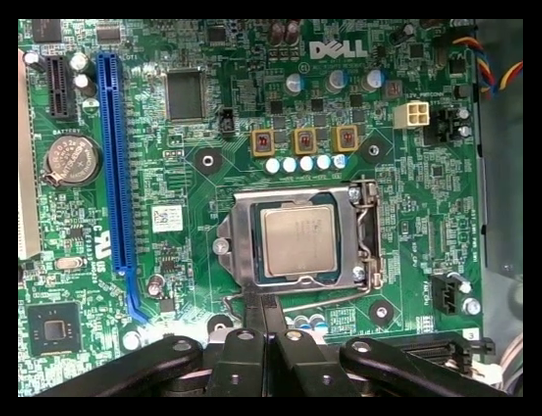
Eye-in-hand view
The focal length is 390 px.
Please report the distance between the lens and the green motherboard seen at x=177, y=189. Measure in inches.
6.8
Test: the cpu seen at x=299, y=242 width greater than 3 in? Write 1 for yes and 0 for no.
0
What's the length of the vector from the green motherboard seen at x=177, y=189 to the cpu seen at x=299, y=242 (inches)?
2.3
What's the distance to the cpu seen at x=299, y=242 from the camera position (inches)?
6.7
